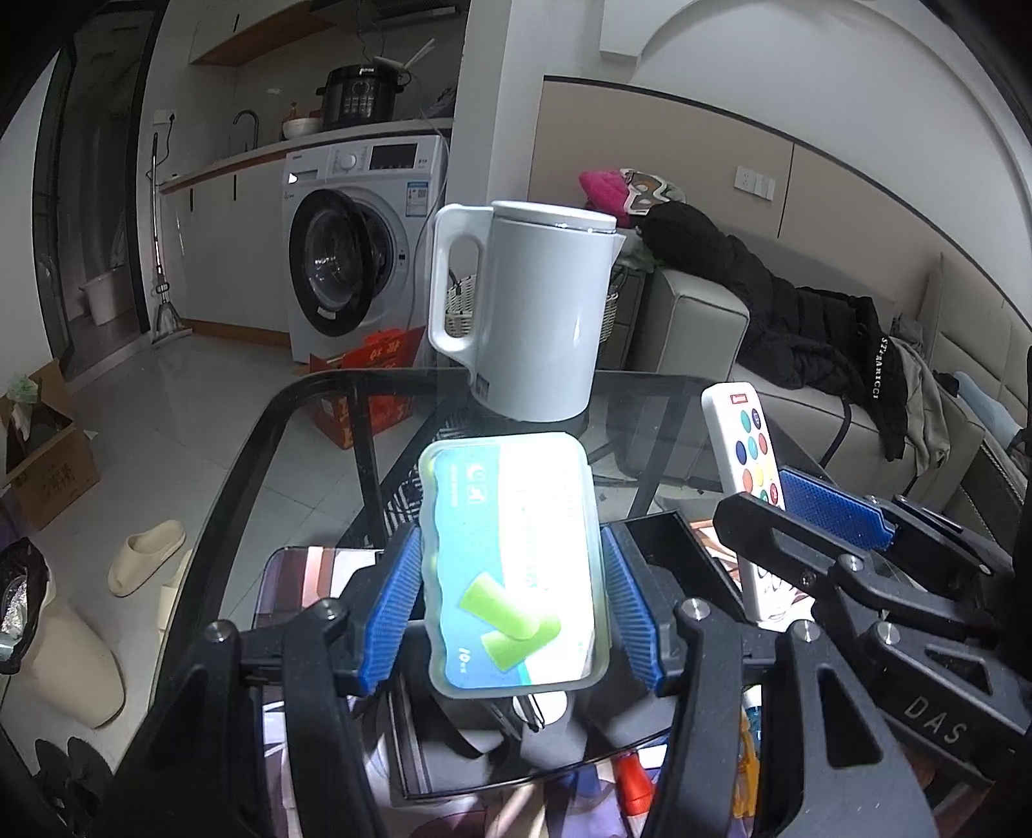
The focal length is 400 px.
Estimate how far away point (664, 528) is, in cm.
22.6
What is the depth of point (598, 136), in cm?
120.6
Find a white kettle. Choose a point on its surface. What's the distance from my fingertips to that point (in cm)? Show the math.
Where the fingertips would meet: at (513, 532), depth: about 13.1 cm
White kettle: at (526, 309), depth: about 37.6 cm
Forward = object depth - fingertip depth = 37.6 - 13.1 = 24.5 cm
Right of the fingertips: about 1.3 cm
Down from the fingertips: about -15.1 cm
Straight-line distance = sqrt(forward^2 + right^2 + down^2) = sqrt(24.5^2 + 1.3^2 + (-15.1)^2) = 28.8 cm
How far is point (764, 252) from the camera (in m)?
1.249
